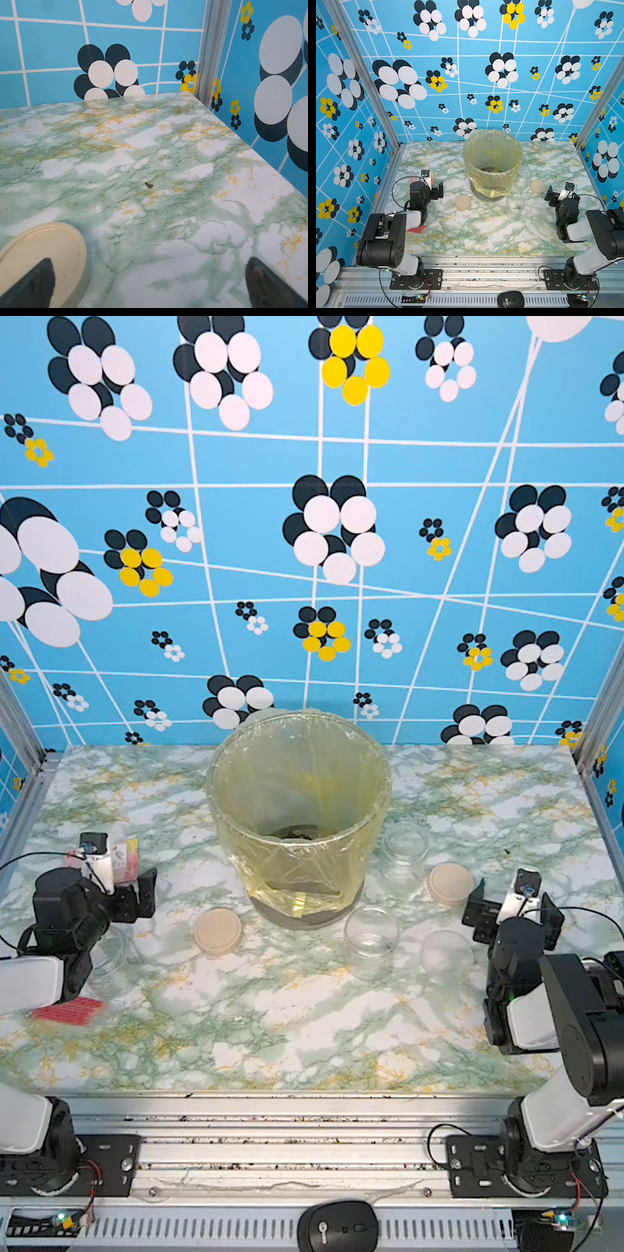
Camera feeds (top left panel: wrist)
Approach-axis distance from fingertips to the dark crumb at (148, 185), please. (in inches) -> 6.2
